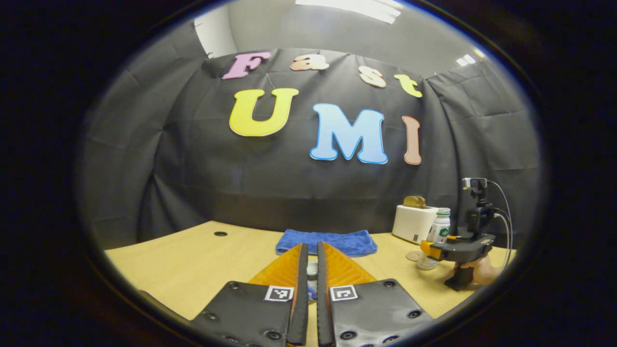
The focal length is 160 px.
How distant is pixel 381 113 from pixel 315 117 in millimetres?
366

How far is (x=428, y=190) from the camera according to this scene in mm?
681

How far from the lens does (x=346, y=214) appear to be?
2.191ft

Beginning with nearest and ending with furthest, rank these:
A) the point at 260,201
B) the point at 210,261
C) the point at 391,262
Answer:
1. the point at 210,261
2. the point at 391,262
3. the point at 260,201

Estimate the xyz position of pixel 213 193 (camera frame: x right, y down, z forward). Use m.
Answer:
(-0.480, 0.089, 0.652)

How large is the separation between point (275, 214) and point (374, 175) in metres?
0.50

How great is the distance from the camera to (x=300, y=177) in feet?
2.19

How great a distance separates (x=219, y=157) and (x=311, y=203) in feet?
1.69

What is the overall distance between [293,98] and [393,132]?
0.57 m

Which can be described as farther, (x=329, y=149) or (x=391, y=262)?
(x=329, y=149)

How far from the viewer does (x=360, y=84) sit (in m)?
0.73

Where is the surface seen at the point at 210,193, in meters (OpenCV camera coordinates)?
(-0.499, 0.090, 0.652)

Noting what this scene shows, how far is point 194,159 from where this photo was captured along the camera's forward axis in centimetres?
65.3

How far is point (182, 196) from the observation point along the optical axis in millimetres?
638

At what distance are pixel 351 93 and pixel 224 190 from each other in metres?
0.89

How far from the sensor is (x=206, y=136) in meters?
0.67

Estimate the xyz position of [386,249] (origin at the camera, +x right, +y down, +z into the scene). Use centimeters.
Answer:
(29.3, 31.5, 47.8)

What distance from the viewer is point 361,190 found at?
0.67 metres

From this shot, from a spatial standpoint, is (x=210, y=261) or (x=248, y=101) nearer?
(x=210, y=261)

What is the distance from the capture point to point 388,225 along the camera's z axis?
67.2 cm

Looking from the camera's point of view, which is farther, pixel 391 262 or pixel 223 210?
pixel 223 210

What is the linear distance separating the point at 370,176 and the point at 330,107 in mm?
438

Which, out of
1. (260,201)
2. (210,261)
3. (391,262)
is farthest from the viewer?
(260,201)
